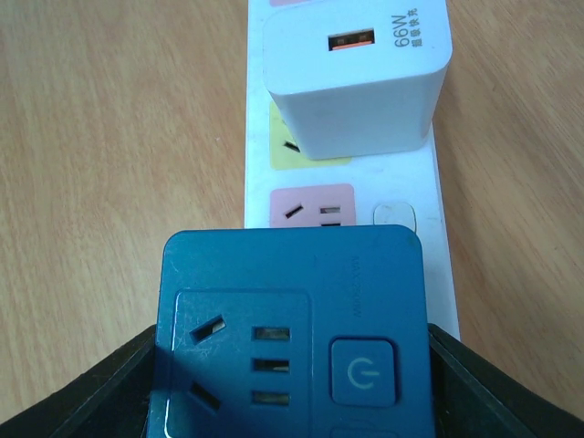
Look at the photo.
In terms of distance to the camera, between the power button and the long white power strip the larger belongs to the long white power strip.
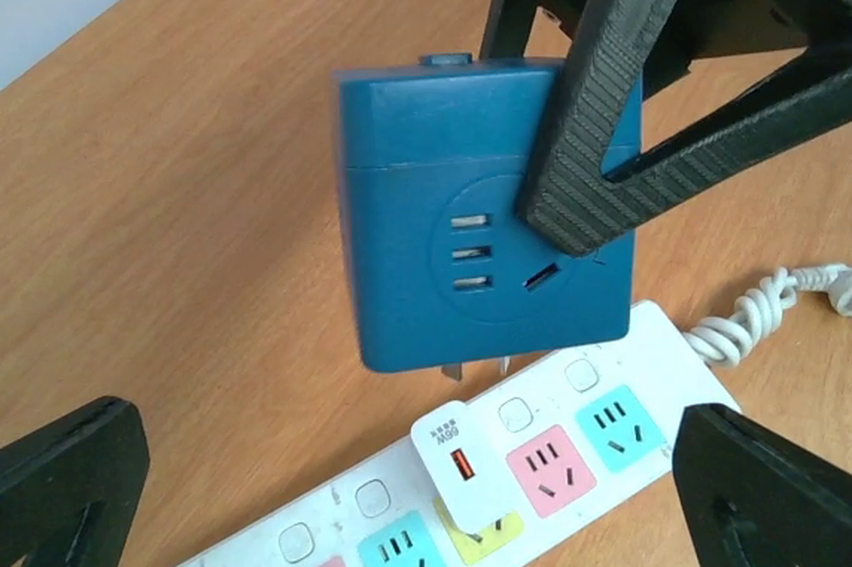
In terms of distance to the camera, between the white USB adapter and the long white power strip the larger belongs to the long white power strip.
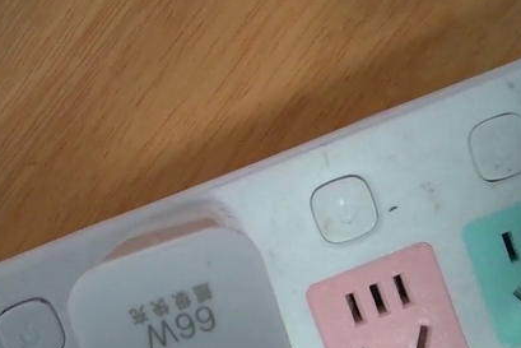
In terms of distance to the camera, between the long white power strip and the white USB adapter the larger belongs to the long white power strip.
